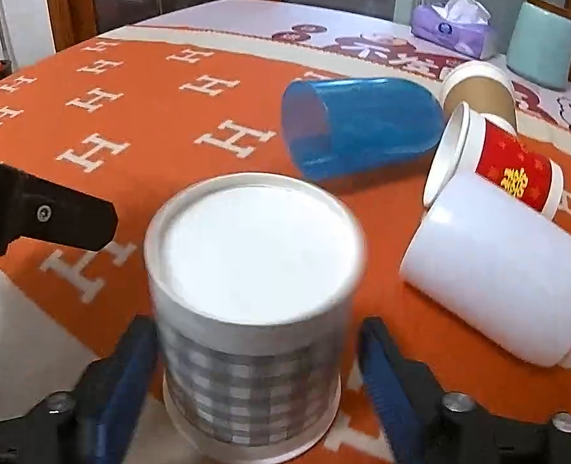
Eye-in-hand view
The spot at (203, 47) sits 19.2 inches from the camera.
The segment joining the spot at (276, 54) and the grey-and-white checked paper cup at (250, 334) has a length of 18.2 inches.
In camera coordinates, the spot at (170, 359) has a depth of 4.2 inches.
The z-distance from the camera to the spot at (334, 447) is 5.5 inches.
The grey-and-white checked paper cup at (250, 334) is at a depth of 3.3 inches.
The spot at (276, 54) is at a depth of 18.5 inches.
